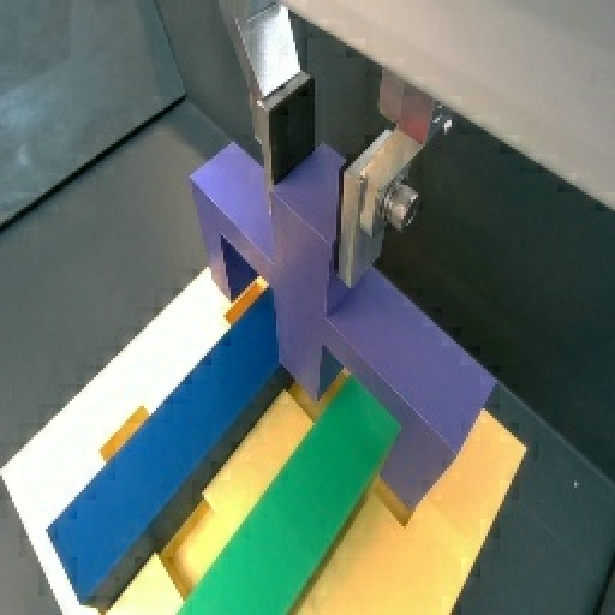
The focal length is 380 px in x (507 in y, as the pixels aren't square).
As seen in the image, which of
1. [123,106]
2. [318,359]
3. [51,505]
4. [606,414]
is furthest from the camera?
[123,106]

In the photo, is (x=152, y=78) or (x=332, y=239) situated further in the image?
(x=152, y=78)

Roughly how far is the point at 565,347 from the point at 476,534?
4.88 inches

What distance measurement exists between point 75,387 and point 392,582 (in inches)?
10.56

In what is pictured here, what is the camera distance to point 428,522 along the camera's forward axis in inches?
8.32

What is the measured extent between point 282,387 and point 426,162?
6.51 inches

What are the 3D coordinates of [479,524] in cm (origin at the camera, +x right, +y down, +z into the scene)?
(10.1, 9.3, 21.0)

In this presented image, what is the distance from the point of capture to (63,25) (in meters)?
0.411

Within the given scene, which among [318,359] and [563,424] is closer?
[318,359]

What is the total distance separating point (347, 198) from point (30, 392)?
0.315 meters

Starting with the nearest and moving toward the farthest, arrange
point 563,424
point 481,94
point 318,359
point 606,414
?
point 481,94
point 318,359
point 606,414
point 563,424

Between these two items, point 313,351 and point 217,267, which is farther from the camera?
point 217,267

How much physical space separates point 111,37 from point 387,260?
0.375 metres

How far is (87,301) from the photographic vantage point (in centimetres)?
34.7

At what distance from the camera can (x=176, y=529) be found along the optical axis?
0.216 metres

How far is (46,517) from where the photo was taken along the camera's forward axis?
0.707 ft

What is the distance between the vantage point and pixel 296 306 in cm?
18.1

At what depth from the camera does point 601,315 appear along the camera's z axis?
0.233 metres

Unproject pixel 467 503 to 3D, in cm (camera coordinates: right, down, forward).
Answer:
(9.6, 8.5, 21.5)

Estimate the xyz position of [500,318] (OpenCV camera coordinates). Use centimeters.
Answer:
(15.3, 0.6, 28.6)

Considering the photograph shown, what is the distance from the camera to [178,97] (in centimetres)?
47.0

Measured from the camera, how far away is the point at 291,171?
0.154 metres

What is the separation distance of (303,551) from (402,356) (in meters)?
0.088
